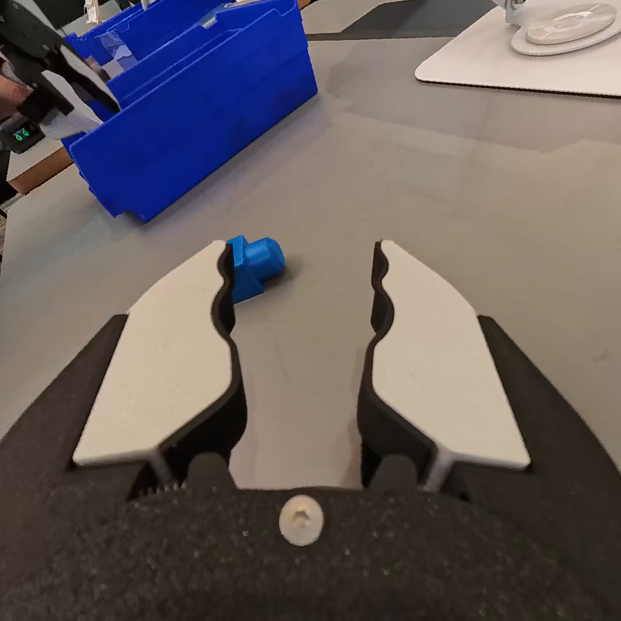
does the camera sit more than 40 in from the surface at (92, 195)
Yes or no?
no

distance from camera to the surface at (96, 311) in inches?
12.5

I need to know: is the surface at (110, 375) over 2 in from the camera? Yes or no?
yes

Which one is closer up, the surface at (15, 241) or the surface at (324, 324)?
surface at (324, 324)

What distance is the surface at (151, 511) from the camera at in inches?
2.1

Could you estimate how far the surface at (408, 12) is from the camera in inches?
18.6

